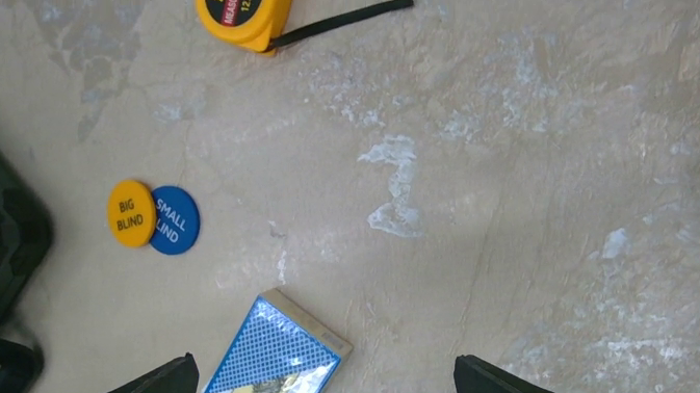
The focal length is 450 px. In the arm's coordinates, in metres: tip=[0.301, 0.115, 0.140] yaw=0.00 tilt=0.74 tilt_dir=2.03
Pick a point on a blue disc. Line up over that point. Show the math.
Blue disc: at (176, 235)
Spot straight below the gripper: (409, 295)
Error right in the picture ≈ -0.163 m
Error up in the picture ≈ 0.034 m
Picture right, in the arm's axes = (cos(yaw), sin(yaw)) = (cos(0.00), sin(0.00)) = (1.000, 0.000)
Picture up, in the arm's axes = (-sin(yaw), cos(yaw)) = (0.000, 1.000)
Move = error right · picture right + error up · picture up = -0.163 · (1.000, 0.000) + 0.034 · (0.000, 1.000) = (-0.163, 0.034) m
Target = tip + move = (0.301, 0.115) + (-0.163, 0.034) = (0.138, 0.149) m
Length of the move = √((-0.163)² + 0.034²) = 0.167 m
Lined up before moving (within 0.02 m)? 0.167 ≥ 0.02, so no
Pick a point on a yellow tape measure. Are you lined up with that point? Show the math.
Yellow tape measure: at (242, 20)
Spot straight below the gripper: (409, 295)
Error right in the picture ≈ -0.091 m
Error up in the picture ≈ 0.161 m
Picture right, in the arm's axes = (cos(yaw), sin(yaw)) = (cos(0.00), sin(0.00)) = (1.000, 0.000)
Picture up, in the arm's axes = (-sin(yaw), cos(yaw)) = (0.000, 1.000)
Move = error right · picture right + error up · picture up = -0.091 · (1.000, 0.000) + 0.161 · (0.000, 1.000) = (-0.091, 0.161) m
Target = tip + move = (0.301, 0.115) + (-0.091, 0.161) = (0.210, 0.276) m
Length of the move = √((-0.091)² + 0.161²) = 0.185 m
Lined up (within 0.02 m)? 0.185 ≥ 0.02, so no
